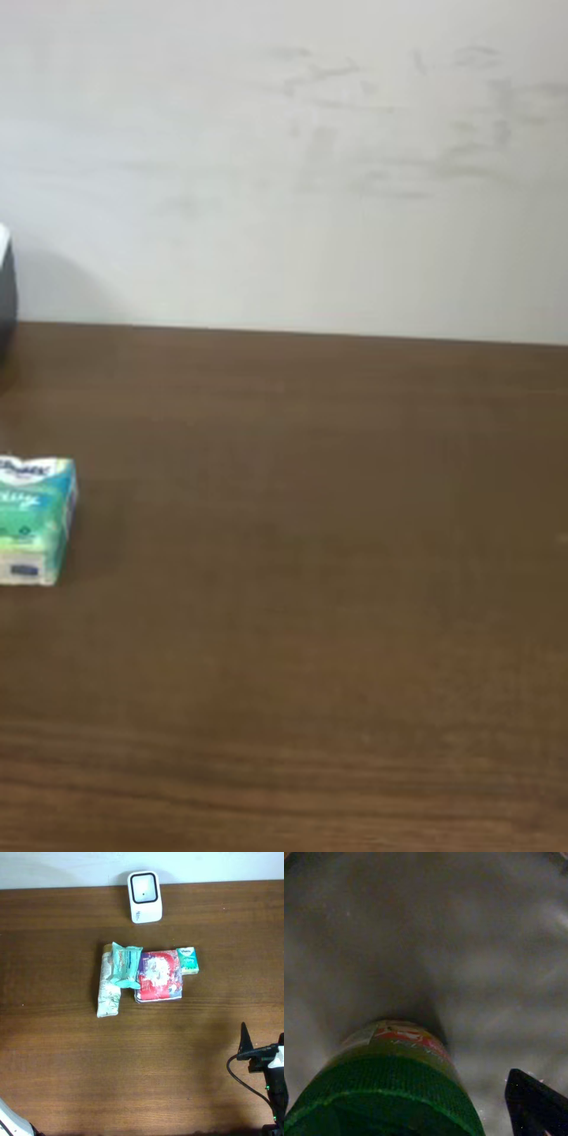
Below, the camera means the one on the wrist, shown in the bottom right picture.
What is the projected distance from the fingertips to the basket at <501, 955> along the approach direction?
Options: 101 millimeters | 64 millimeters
64 millimeters
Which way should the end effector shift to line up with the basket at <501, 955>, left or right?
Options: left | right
right
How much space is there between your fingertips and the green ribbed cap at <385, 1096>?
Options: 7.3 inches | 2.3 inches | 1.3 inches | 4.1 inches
1.3 inches
